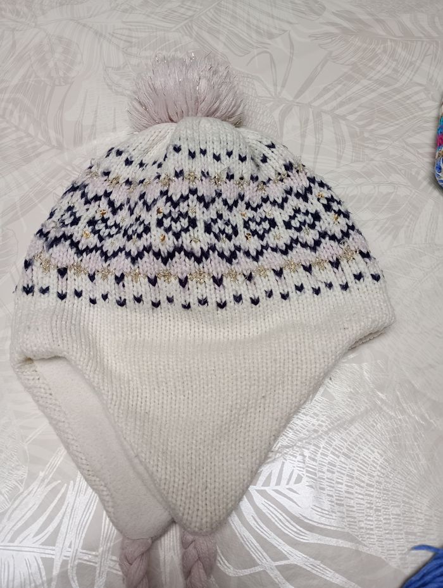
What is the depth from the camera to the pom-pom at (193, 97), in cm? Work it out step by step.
Edge pixels: (129, 105), (242, 99)
Actual span across the line of sight ≈ 8.2 cm
Span in the image = sqrt((242 - 129)^2 + (105 - 99)^2) = 113 px
Focal length ≈ 480 px
Distance = focal length * actual span / span in the image = 480 * 8.2 / 113 = 34.8 cm
